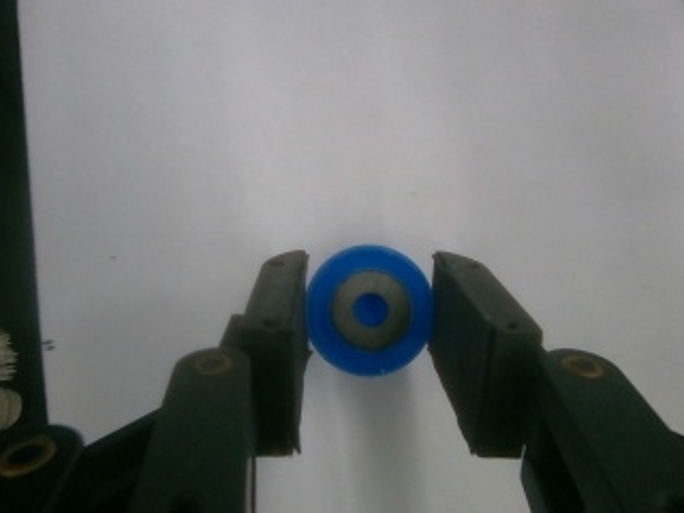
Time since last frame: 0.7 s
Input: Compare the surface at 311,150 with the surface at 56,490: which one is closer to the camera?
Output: surface at 56,490
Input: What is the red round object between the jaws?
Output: The round object between the jaws is blue, not red, with a grey ring on it.
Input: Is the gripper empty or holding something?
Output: It appears to be holding a round object between its jaws.
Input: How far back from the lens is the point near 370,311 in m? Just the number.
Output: 0.090
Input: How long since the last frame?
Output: It has been 0.7 s since the last frame.
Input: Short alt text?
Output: Dark gripper jaws around a small round object
